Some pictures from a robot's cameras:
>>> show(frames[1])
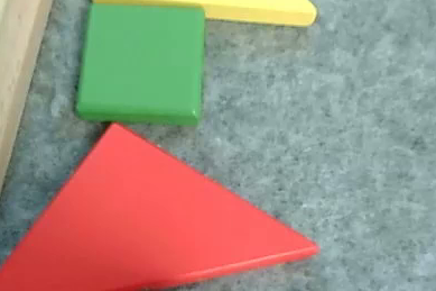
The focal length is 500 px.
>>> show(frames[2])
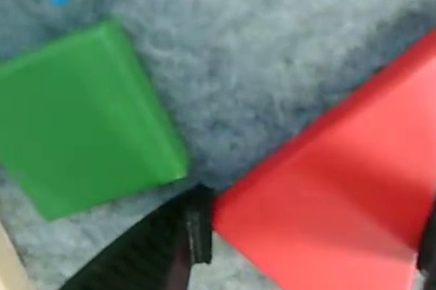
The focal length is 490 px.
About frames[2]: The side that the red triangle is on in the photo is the right.
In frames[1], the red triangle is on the left.
